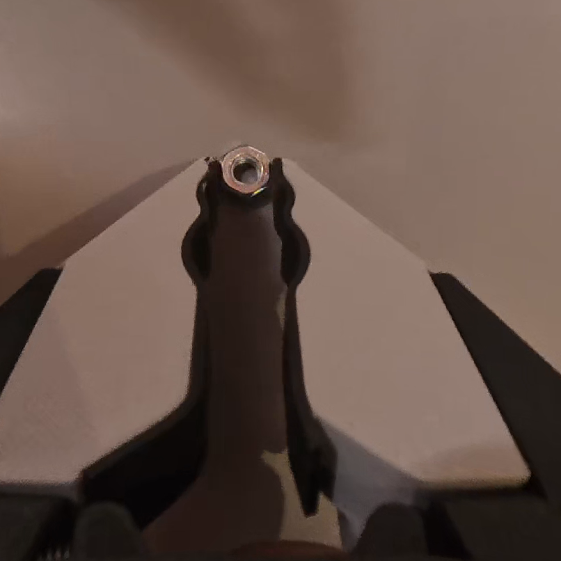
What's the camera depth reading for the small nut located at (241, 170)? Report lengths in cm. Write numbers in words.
fifteen centimetres
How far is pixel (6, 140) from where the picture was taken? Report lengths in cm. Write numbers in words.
fourteen centimetres
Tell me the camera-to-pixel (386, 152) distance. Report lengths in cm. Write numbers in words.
sixteen centimetres
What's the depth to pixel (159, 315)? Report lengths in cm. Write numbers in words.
nine centimetres
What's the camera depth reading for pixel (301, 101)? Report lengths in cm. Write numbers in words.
sixteen centimetres
